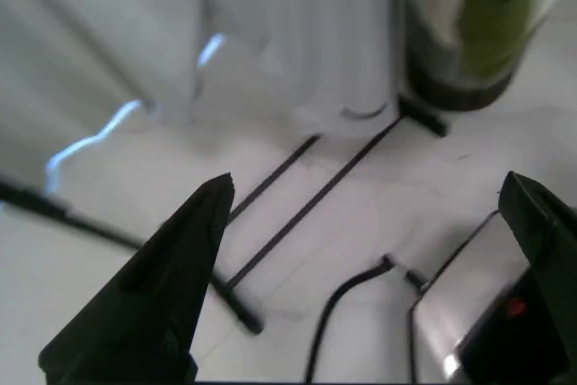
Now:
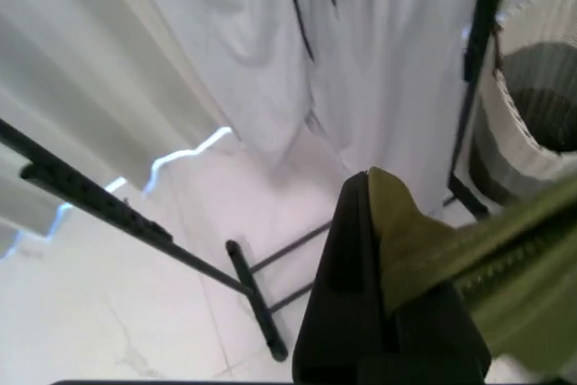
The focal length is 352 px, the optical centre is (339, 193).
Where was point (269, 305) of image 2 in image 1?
[227, 279]
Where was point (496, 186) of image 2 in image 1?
[441, 85]
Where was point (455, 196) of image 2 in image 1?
[403, 115]
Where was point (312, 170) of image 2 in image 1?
[241, 125]
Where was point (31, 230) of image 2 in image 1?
out of view
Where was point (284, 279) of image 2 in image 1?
[238, 246]
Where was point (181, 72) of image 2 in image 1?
[47, 33]
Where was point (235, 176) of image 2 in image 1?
[154, 152]
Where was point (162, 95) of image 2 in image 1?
[30, 67]
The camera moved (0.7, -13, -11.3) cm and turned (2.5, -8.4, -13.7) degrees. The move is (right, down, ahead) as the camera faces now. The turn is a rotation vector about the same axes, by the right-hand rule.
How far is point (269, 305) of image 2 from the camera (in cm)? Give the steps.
Same point in image 1: (227, 279)
Lens distortion: small
With the camera's turn undone = (227, 279) rotated by (-2.5, 8.4, 13.7) degrees = (262, 269)
Shift in y = 269 - 305 = -36 px
Pixels from centre = 269 - 193 = 76 px
Depth = (focal length * move down - pixels from centre * move ahead) / shift = (352 * (-13) - 76 * (-11.3)) / (-36) = (-4576 - (-858.8)) / (-36) = -3717.2 / (-36) = 103.3 cm
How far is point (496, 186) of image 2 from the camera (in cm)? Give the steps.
Same point in image 1: (441, 85)
Lens distortion: small
With the camera's turn undone = (441, 85) rotated by (-2.5, 8.4, 13.7) degrees = (520, 130)
Shift in y = 130 - 186 = -56 px
Pixels from centre = 130 - 193 = -63 px
Depth = (focal length * move down - pixels from centre * move ahead) / shift = (352 * (-13) - (-63) * (-11.3)) / (-56) = (-4576 - 711.9) / (-56) = -5287.9 / (-56) = 94.4 cm
